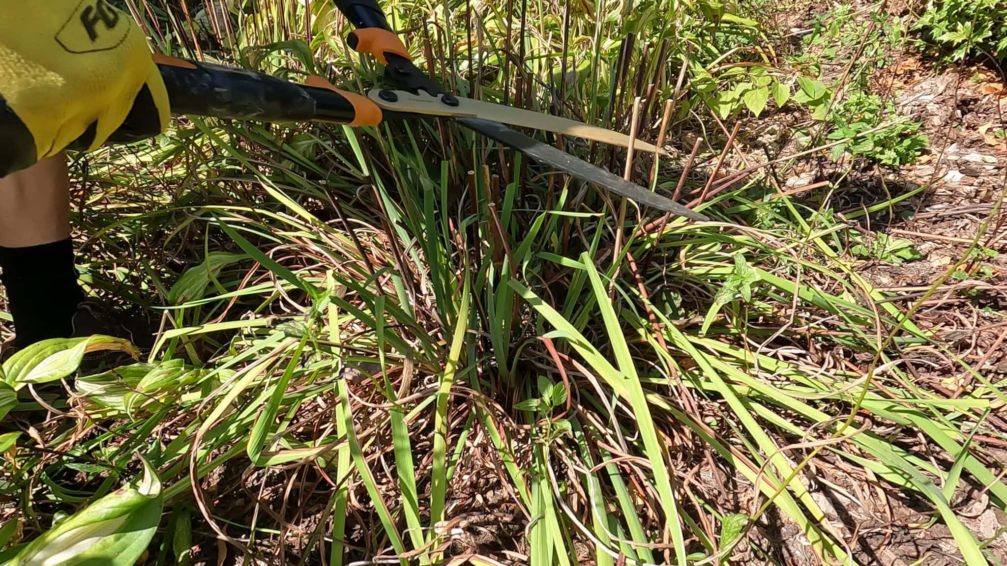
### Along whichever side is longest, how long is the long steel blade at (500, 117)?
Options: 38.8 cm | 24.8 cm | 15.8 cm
24.8 cm

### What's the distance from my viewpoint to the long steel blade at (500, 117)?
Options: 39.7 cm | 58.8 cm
58.8 cm

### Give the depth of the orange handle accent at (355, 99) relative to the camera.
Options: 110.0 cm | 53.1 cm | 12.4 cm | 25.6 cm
53.1 cm

